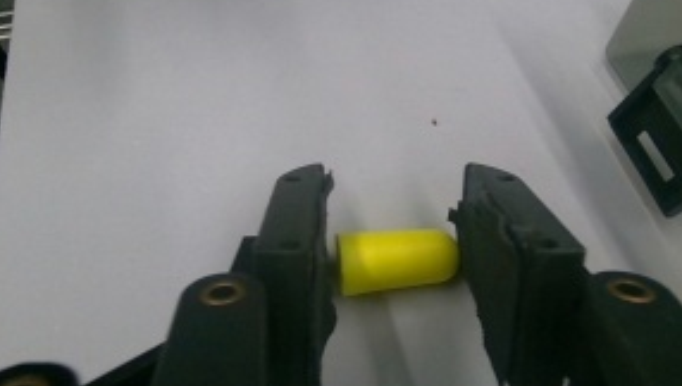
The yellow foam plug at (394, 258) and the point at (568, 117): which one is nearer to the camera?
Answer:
the yellow foam plug at (394, 258)
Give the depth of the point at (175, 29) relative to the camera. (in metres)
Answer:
0.147 m
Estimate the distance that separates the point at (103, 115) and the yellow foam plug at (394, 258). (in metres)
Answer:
0.085 m
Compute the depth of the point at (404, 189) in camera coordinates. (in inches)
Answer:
4.8 in
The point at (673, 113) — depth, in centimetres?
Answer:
10.3 cm
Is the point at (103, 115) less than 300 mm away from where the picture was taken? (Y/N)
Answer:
Y
